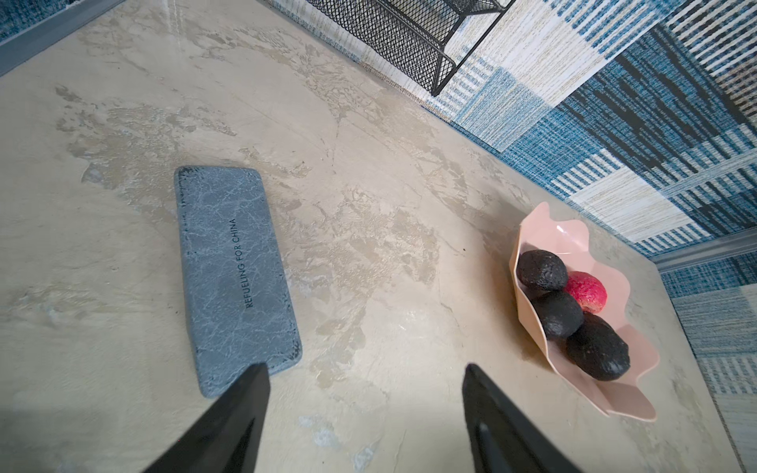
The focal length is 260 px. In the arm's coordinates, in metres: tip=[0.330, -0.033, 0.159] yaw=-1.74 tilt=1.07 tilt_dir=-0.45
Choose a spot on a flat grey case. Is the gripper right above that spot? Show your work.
Flat grey case: pixel (235, 270)
Going straight down, the gripper lands at: (278, 392)
Gap right in the picture ≈ -0.049 m
Gap up in the picture ≈ 0.071 m
Picture right, in the arm's axes = (cos(yaw), sin(yaw)) = (cos(-1.74), sin(-1.74)) = (-0.168, -0.986)
Picture up, in the arm's axes = (-sin(yaw), cos(yaw)) = (0.986, -0.168)
Move = gap right × picture right + gap up × picture up = -0.049 × (-0.168, -0.986) + 0.071 × (0.986, -0.168) = (0.078, 0.036) m
Goal = tip + move = (0.330, -0.033) + (0.078, 0.036) = (0.408, 0.003) m
Length of the move = √(0.078² + 0.036²) = 0.086 m
Lined up (within 0.02 m)? 0.086 ≥ 0.02, so no
